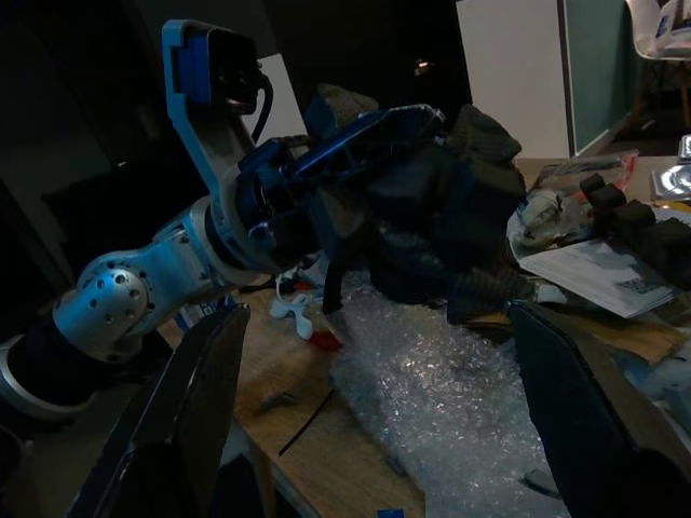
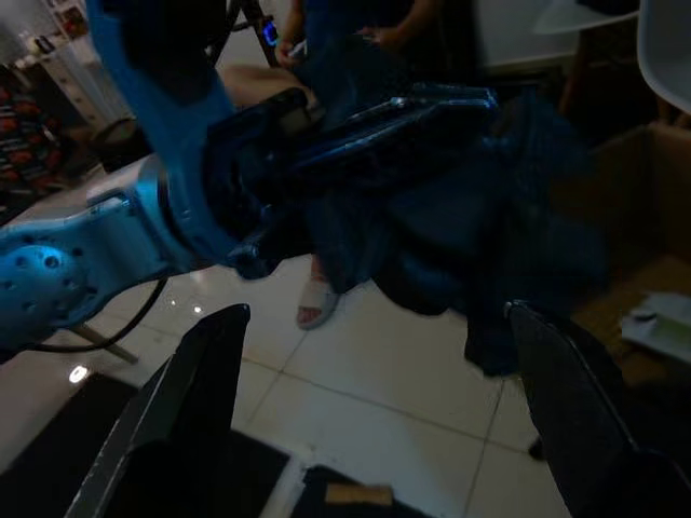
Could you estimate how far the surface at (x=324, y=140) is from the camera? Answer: The surface at (x=324, y=140) is at a depth of 14.1cm.
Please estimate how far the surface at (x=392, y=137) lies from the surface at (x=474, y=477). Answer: The distance separating the surface at (x=392, y=137) and the surface at (x=474, y=477) is roughly 87.1cm.
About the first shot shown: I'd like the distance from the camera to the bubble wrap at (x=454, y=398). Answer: The bubble wrap at (x=454, y=398) has a depth from the camera of 27.8cm.
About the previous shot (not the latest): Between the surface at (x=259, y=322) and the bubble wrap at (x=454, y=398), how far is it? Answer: The Euclidean distance from the bubble wrap at (x=454, y=398) to the surface at (x=259, y=322) measures 36.1cm.
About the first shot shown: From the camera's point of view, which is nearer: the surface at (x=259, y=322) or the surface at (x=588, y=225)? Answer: Of the two, the surface at (x=259, y=322) and the surface at (x=588, y=225), the one nearest the camera is the surface at (x=588, y=225).
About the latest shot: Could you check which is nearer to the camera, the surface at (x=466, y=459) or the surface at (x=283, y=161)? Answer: Between the surface at (x=466, y=459) and the surface at (x=283, y=161), the one closer to the camera is the surface at (x=283, y=161).
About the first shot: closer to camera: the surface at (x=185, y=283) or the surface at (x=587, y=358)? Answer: Between the surface at (x=185, y=283) and the surface at (x=587, y=358), the lens is nearest to the surface at (x=587, y=358).
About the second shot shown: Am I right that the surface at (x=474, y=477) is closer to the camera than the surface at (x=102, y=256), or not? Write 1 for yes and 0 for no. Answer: 0
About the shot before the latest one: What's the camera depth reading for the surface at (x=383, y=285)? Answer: The distance between the lens and the surface at (x=383, y=285) is 20.5cm.
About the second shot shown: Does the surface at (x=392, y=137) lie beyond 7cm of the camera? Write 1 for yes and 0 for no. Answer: 1
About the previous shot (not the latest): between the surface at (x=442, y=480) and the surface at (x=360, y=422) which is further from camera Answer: Between the surface at (x=442, y=480) and the surface at (x=360, y=422), the more distant from the lens is the surface at (x=360, y=422).
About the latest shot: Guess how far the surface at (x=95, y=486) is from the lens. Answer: The depth of the surface at (x=95, y=486) is 6.2cm.
